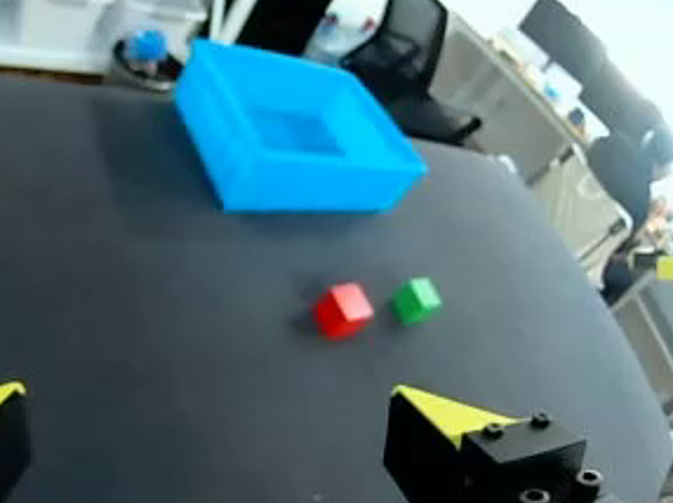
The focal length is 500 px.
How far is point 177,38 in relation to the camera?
149.4 cm

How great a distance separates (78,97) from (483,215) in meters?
0.59

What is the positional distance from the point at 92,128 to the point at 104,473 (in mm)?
292

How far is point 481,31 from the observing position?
2.99m

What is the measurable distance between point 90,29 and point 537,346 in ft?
4.77

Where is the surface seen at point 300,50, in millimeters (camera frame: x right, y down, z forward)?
(-123, -812, 1904)

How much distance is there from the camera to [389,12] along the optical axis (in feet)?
5.83

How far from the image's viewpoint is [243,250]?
0.40 m

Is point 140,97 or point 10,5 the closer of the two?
point 140,97

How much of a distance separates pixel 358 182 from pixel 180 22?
128.9 centimetres

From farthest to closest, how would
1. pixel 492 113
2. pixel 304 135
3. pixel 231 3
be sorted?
1. pixel 492 113
2. pixel 231 3
3. pixel 304 135

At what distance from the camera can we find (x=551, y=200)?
1.94m

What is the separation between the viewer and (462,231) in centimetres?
66.5

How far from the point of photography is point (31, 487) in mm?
197

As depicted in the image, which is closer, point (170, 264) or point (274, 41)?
point (170, 264)

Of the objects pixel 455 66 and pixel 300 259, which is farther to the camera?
pixel 455 66

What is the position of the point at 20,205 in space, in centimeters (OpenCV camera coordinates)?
(-21.4, -2.9, 28.8)

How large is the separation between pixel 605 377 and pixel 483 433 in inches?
29.22

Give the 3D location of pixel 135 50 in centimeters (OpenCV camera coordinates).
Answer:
(-58.7, -61.2, 132.1)

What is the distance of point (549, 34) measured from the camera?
9.610 ft

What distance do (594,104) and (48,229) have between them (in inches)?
128.89

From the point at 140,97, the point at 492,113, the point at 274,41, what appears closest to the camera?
the point at 140,97

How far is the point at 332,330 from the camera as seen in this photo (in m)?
0.39
